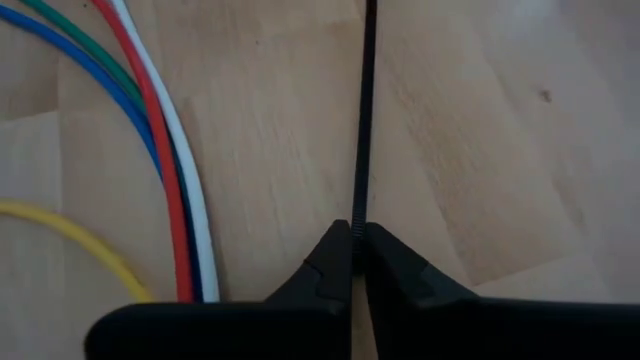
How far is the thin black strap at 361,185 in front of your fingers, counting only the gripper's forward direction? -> 0.6 centimeters.
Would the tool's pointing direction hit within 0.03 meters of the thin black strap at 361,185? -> Yes.
